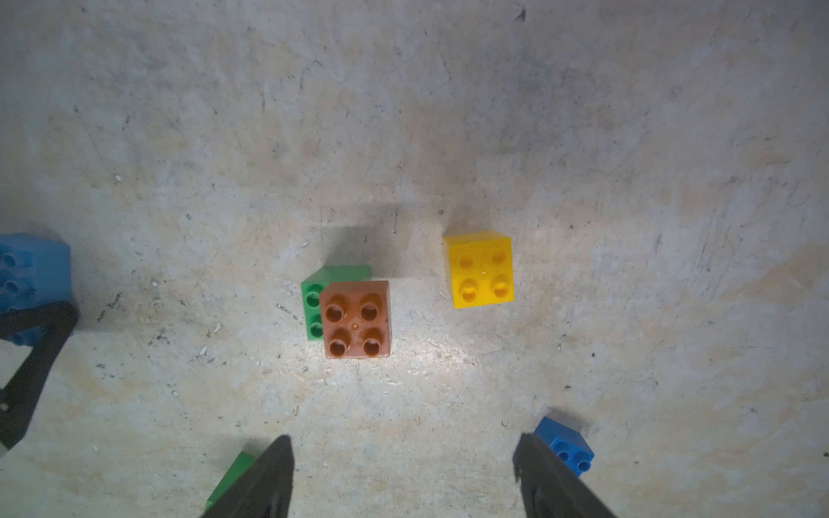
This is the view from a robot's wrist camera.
The orange-brown brick at pixel x=357, y=318 is approximately 3 cm in width.
The depth at the green brick at pixel x=314, y=292 is 15 cm.
The actual distance between the yellow brick at pixel x=482, y=268 and the dark blue brick at pixel x=566, y=445 is close to 14 cm.
The distance separating the green brick at pixel x=314, y=292 and the orange-brown brick at pixel x=357, y=318 is roughly 3 cm.
